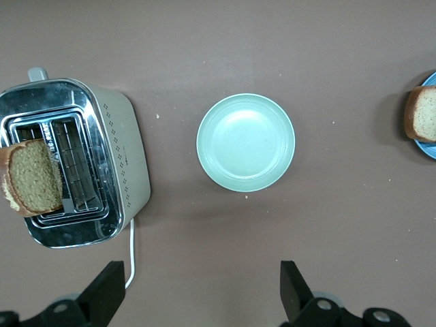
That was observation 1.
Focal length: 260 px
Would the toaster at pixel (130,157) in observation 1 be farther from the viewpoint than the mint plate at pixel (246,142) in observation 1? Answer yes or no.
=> no
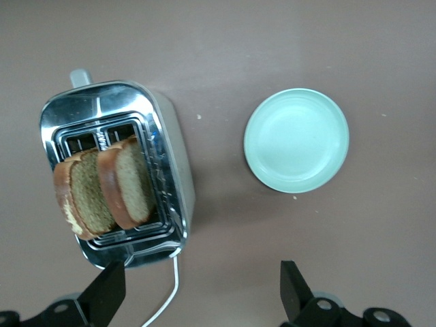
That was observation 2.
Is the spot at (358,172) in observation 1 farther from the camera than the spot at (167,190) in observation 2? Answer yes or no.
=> yes
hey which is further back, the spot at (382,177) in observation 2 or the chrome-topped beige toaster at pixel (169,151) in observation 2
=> the spot at (382,177) in observation 2
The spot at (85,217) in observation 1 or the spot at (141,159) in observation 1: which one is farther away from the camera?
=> the spot at (141,159) in observation 1
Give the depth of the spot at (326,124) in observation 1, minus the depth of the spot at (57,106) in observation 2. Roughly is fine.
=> 9 in
